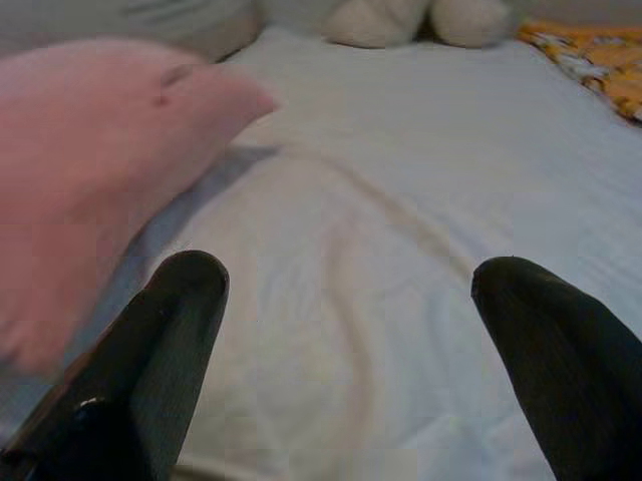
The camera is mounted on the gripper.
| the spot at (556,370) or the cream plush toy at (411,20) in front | the spot at (556,370) |
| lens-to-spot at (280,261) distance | 0.368 meters |
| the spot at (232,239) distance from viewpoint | 0.390 meters |
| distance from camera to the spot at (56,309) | 0.246 meters |
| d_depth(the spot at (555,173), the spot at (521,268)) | 0.423 meters |
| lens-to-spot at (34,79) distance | 0.328 meters |
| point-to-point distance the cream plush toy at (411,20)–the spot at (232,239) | 0.956 meters |
